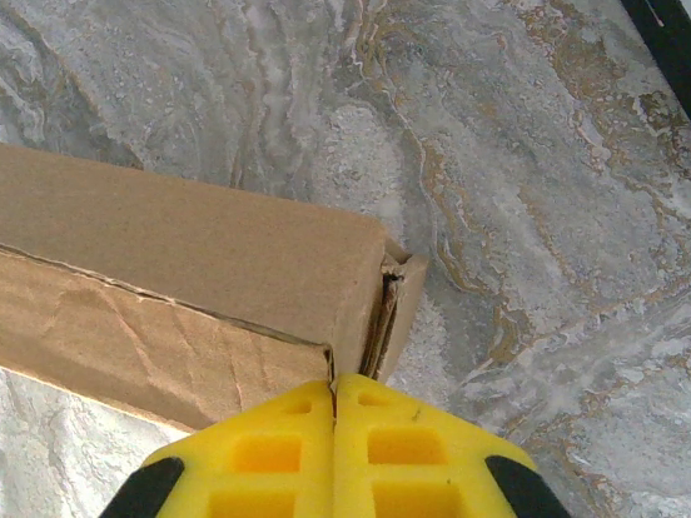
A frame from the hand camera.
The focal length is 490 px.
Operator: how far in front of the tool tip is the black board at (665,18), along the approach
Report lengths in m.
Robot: 0.169 meters.
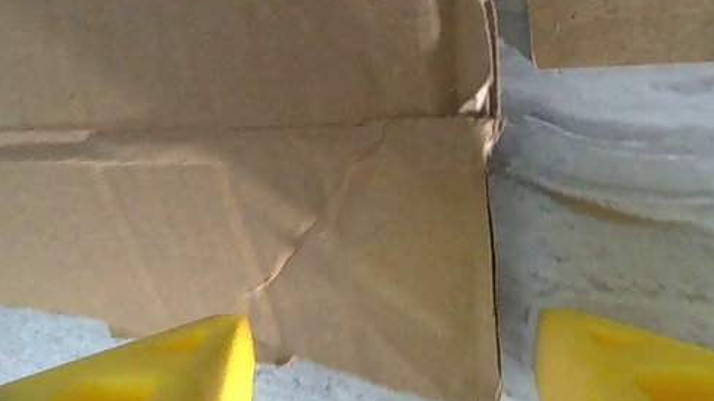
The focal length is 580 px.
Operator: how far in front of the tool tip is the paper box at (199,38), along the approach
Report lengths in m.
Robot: 0.033 meters.
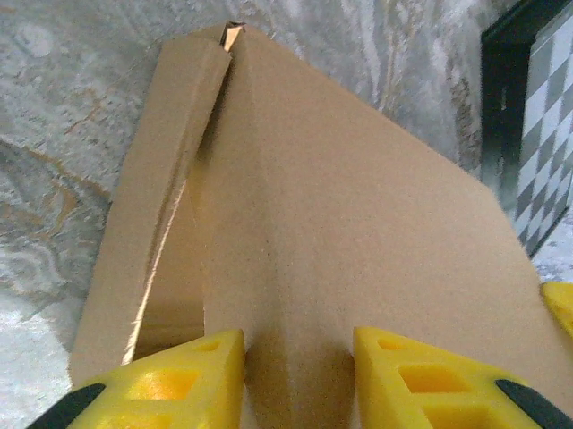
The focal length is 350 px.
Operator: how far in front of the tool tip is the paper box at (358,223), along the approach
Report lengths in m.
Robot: 0.040 meters.
